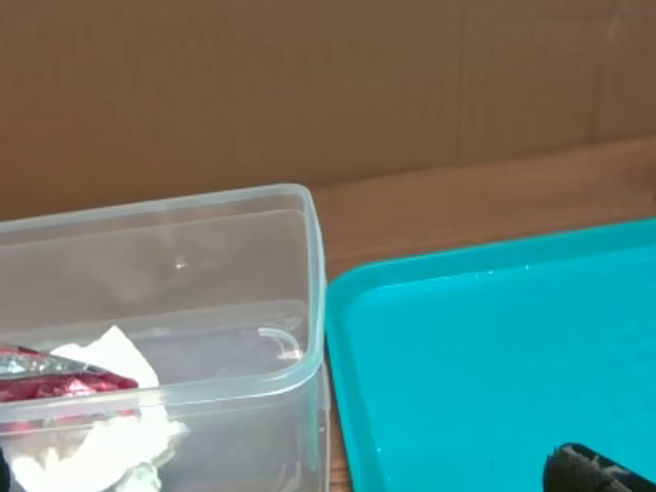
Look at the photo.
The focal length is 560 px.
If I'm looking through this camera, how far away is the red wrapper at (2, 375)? 252 mm
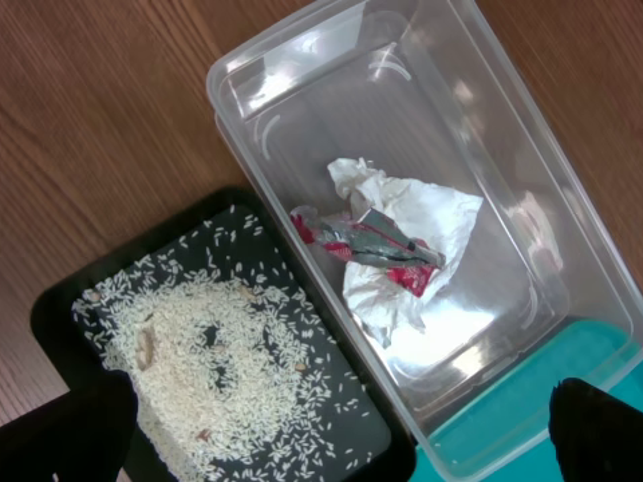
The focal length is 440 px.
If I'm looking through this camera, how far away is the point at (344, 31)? 320 mm
